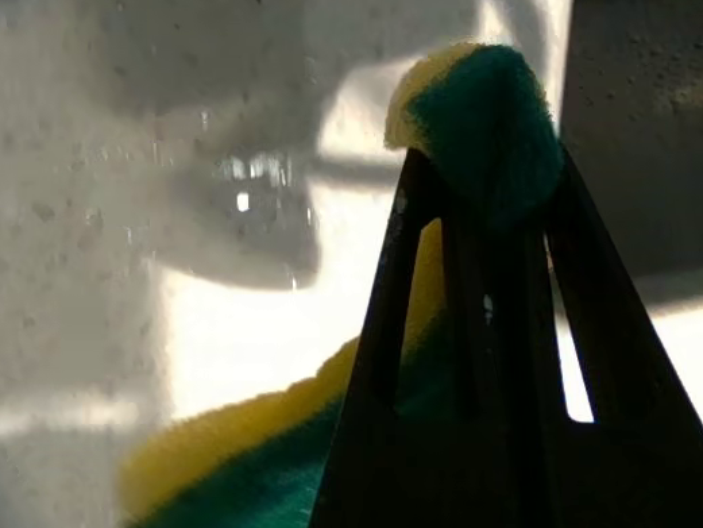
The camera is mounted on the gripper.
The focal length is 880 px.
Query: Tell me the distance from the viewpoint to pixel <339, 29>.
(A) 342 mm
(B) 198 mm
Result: B
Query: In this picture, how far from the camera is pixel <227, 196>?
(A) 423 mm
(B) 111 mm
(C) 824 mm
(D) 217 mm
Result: D
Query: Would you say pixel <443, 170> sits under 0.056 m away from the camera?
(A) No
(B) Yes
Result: A
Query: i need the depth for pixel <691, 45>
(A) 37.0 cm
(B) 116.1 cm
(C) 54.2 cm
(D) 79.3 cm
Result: A
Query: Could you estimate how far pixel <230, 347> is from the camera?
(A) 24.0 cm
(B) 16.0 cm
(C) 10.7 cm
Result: A
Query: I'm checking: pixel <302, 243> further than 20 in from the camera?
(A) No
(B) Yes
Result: A
